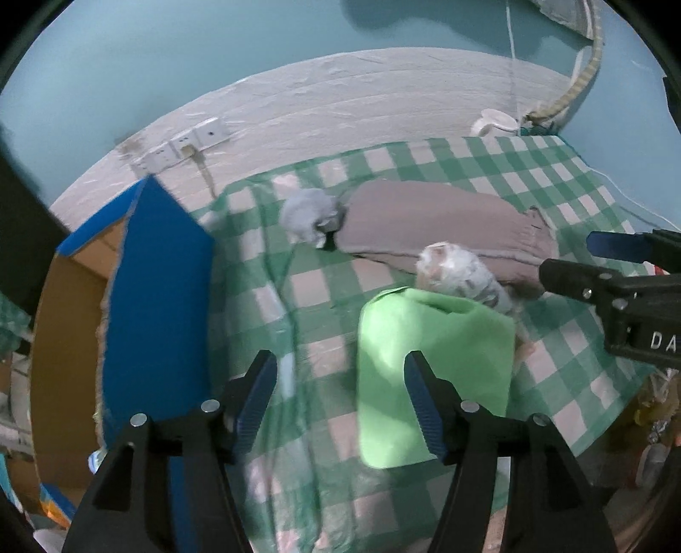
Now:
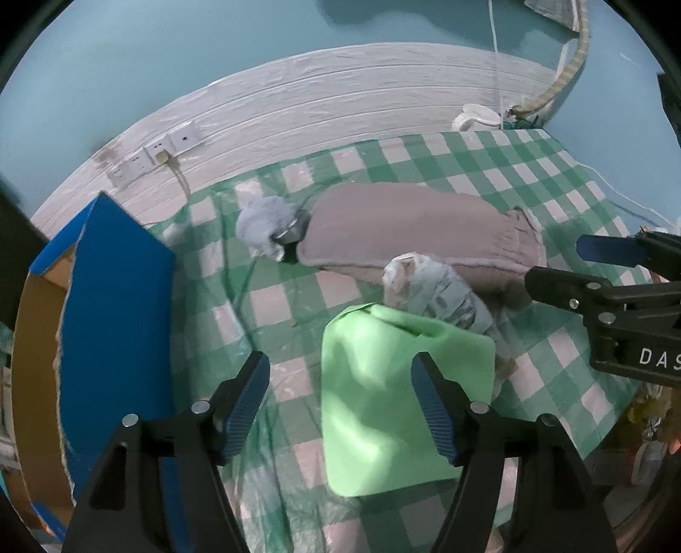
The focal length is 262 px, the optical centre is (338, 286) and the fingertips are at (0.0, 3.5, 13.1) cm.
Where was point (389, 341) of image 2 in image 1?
[422, 320]
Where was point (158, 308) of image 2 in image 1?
[199, 289]
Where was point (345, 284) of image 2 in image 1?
[380, 271]
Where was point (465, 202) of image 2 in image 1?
[486, 201]
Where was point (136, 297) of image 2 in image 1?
[180, 276]
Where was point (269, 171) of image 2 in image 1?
[305, 166]
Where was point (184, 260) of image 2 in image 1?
[225, 245]
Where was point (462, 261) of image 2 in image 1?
[484, 253]
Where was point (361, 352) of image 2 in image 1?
[395, 330]
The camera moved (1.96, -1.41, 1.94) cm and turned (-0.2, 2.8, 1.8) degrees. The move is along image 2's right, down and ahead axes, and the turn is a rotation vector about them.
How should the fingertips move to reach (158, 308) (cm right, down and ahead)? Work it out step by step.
In image 1: (199, 289)
Lens distortion: too large to triangulate
Estimated depth ~ 19.0 cm
Right of the camera ~ -15.8 cm
Down from the camera ~ 1.9 cm
From the fingertips = (right, down, depth) - fingertips = (-15.8, 1.9, 19.0) - (0.0, 3.5, 13.1) = (-15.8, -1.6, 5.9) cm
Between the fingers? no
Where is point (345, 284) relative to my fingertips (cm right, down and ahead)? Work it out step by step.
In image 1: (380, 271)
Lens distortion: small
Corrected for the turn = (380, 271) rotated by (0.2, -2.8, -1.8) degrees = (366, 269)
Disparity in x = 366 - 345 = 21 px
Pixels from centre = 366 - 338 = 28 px
Depth = (focal length * move right - pixels from centre * move ahead) / disparity = (262 * 1.96 - 28 * 1.94) / 21 = (513.52 - 54.32) / 21 = 459.2 / 21 = 21.9 cm
Right of the camera = (x - centre x) * depth / focal length = (345 - 338) * 21.9 / 262 = 0.6 cm
Down from the camera = (y - centre y) * depth / focal length = (284 - 286) * 21.9 / 262 = -0.2 cm
From the fingertips = (right, down, depth) - fingertips = (0.6, -0.2, 21.9) - (0.0, 3.5, 13.1) = (0.6, -3.7, 8.8) cm
Between the fingers? no
